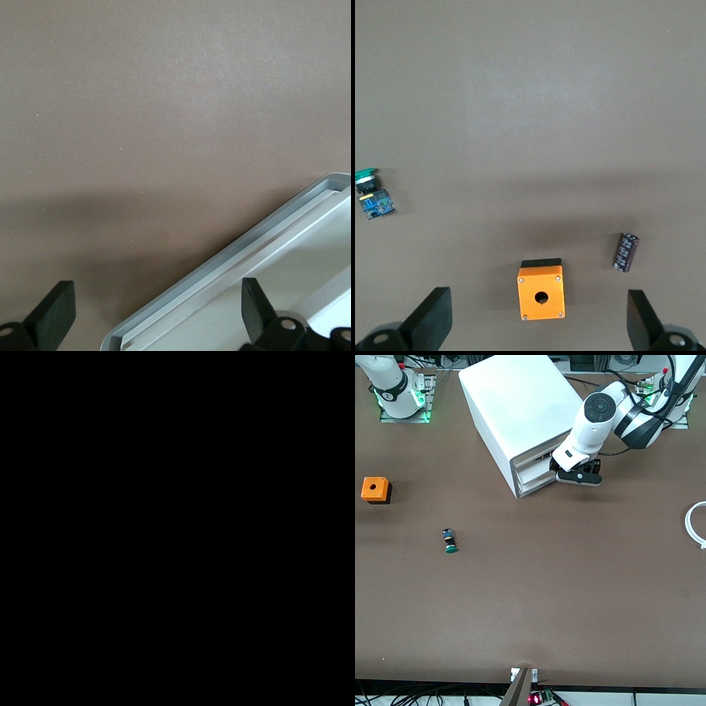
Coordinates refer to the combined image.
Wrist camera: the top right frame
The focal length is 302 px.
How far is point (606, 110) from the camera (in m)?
0.489
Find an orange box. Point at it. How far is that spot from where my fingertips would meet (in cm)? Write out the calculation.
Where the fingertips would meet: pixel (541, 296), depth ~ 16.4 cm
Orange box: pixel (541, 290), depth ~ 48.0 cm
Forward = object depth - fingertip depth = 48.0 - 16.4 = 31.6 cm
Right of the fingertips ~ -2.3 cm
Down from the fingertips ~ 10.4 cm
Distance = sqrt(forward**2 + right**2 + down**2) = sqrt(31.6**2 + (-2.3)**2 + 10.4**2) = 33.3 cm
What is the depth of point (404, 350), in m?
0.105
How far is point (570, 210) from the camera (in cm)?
52.1
